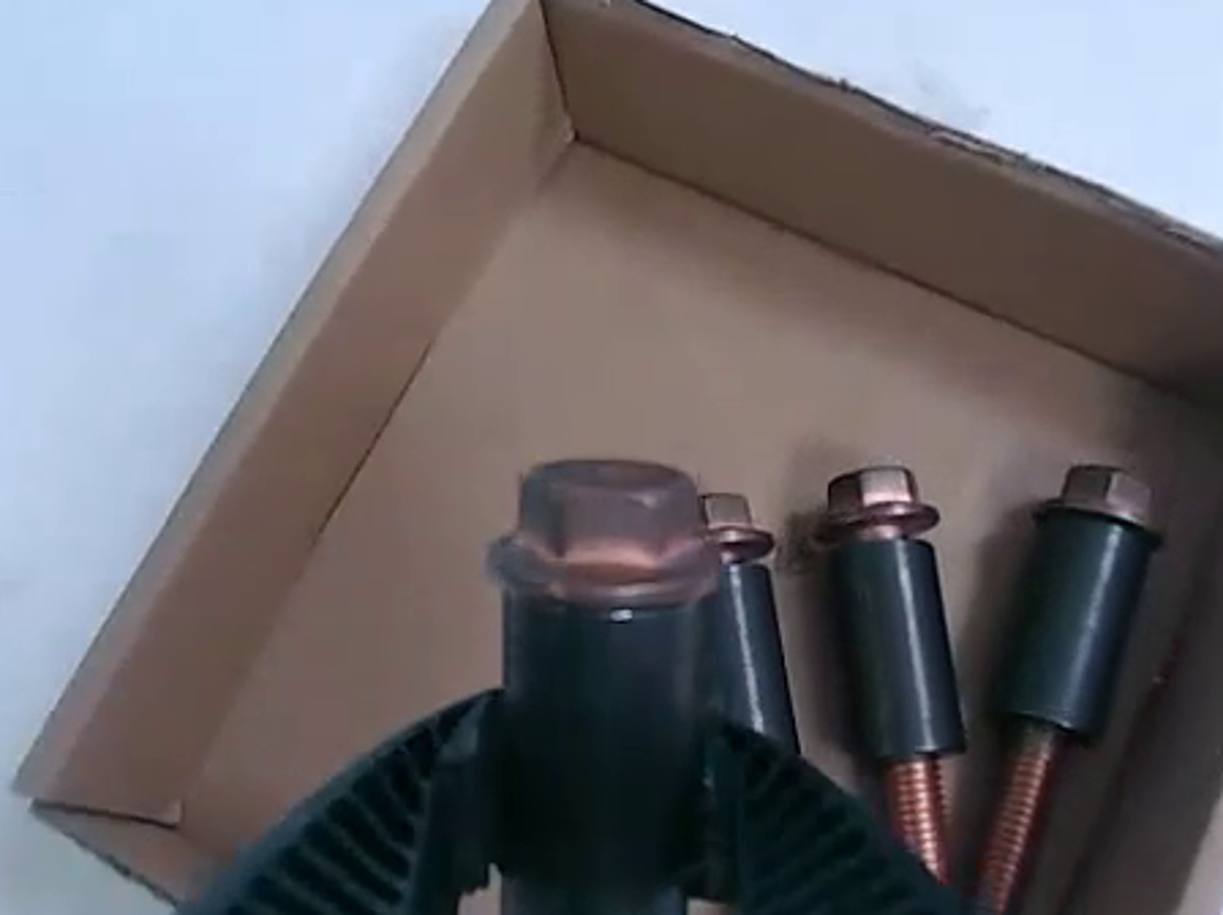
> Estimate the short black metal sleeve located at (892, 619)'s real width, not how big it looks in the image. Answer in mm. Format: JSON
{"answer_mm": 18}
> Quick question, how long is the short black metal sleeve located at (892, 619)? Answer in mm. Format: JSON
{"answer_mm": 38}
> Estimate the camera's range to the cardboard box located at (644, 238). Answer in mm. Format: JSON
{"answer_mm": 250}
